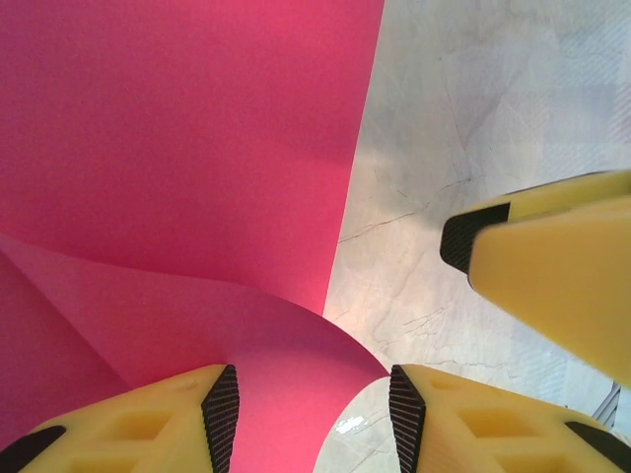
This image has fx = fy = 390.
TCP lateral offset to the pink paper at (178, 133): Left 0.031 metres
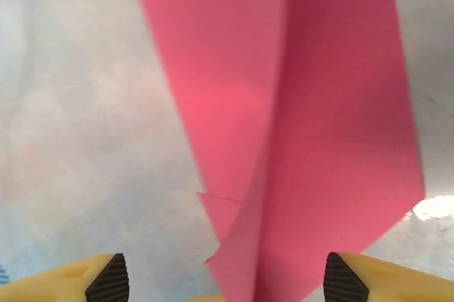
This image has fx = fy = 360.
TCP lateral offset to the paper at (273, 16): Right 0.016 metres
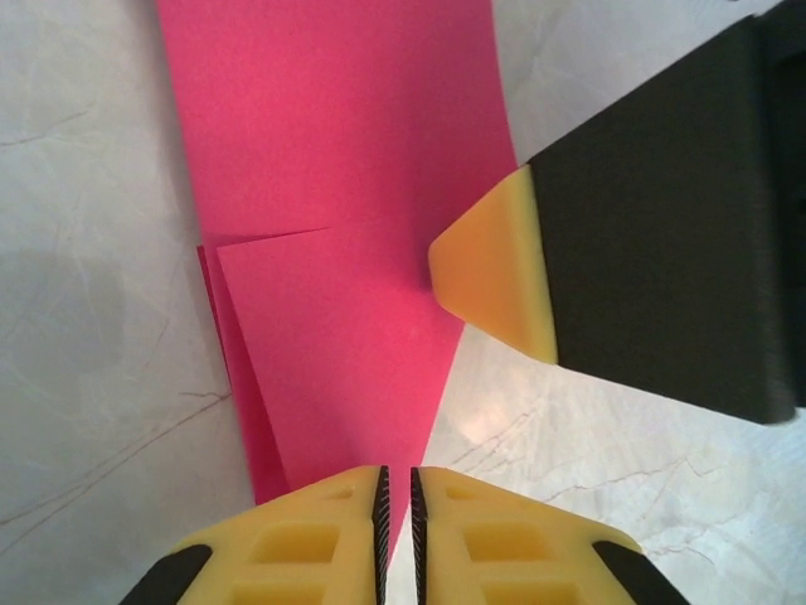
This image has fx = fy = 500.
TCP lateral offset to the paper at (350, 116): Left 0.011 metres
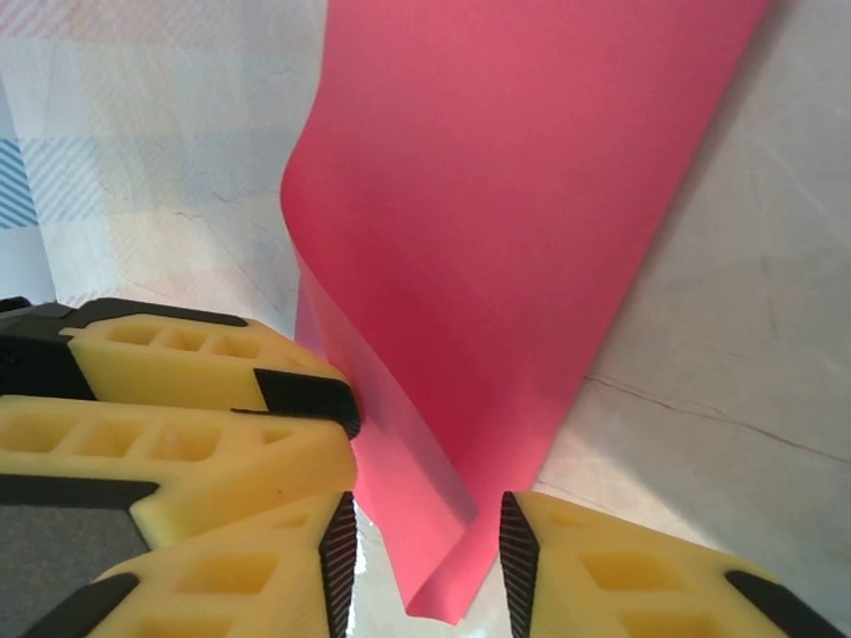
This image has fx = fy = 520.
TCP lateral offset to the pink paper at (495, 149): Right 0.013 metres
